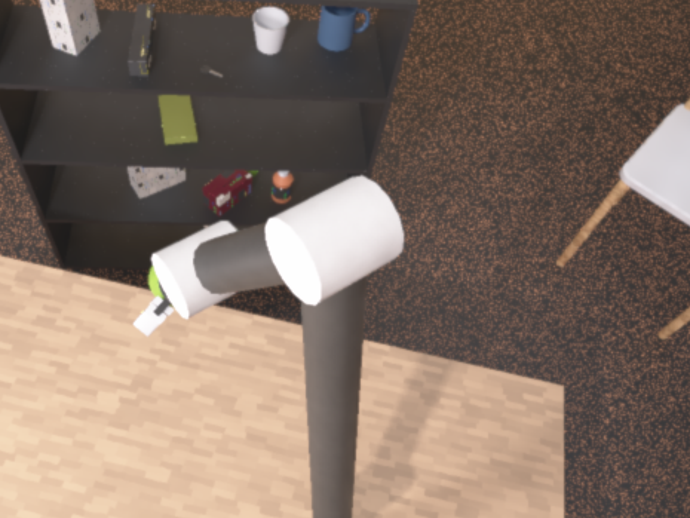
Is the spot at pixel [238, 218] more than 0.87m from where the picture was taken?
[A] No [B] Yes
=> B
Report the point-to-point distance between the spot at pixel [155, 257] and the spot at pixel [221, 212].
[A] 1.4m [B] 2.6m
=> A
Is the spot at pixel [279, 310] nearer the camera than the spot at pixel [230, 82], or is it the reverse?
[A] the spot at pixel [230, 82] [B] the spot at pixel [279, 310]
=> A
